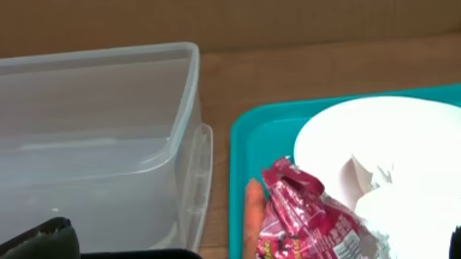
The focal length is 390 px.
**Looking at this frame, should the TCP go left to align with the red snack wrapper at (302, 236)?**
No.

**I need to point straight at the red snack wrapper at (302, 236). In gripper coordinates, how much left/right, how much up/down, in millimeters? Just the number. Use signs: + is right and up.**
[26, -127]

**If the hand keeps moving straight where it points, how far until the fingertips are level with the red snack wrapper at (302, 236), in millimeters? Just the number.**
127

